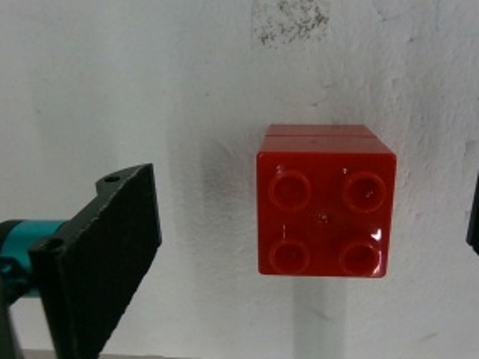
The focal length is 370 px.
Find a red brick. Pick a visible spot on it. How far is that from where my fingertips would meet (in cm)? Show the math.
Where the fingertips would meet: at (303, 187), depth ≈ 11.2 cm
Red brick: at (326, 211), depth ≈ 8.5 cm
Ahead = object depth - fingertip depth = 8.5 - 11.2 = -2.7 cm
Right of the fingertips ≈ 0.3 cm
Down from the fingertips ≈ 0.4 cm
Total distance = sqrt(ahead^2 + right^2 + down^2) = sqrt((-2.7)^2 + 0.3^2 + 0.4^2) = 2.7 cm
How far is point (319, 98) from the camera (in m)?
0.120
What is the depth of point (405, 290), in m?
0.137
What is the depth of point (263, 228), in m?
0.086
